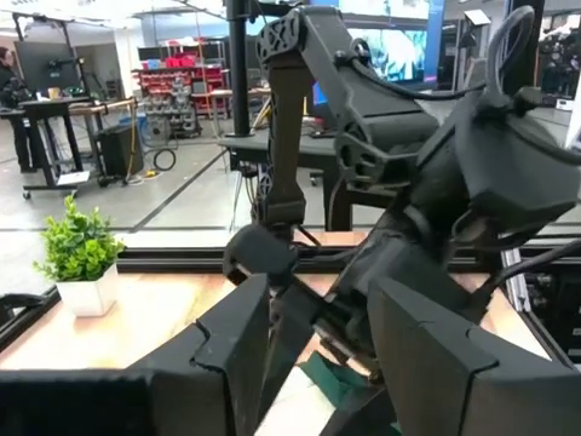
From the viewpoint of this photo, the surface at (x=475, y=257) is 68.0 centimetres away.
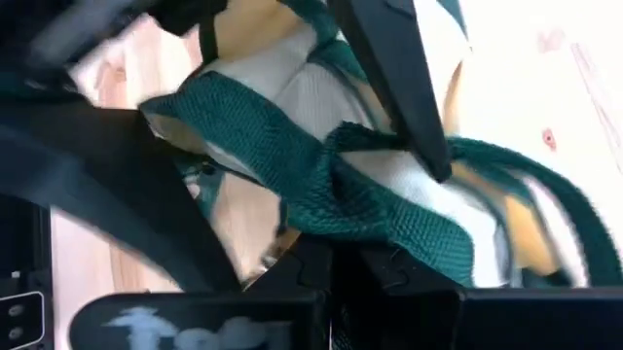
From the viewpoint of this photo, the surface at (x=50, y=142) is 7.9 centimetres away.
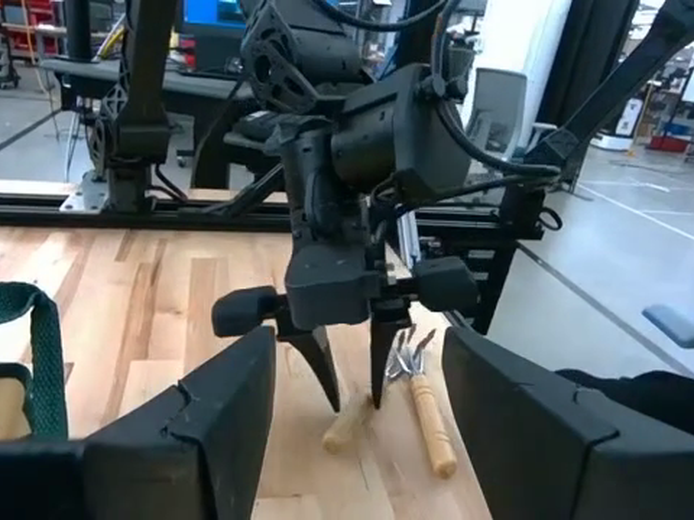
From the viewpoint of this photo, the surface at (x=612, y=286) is 264.7 centimetres away.
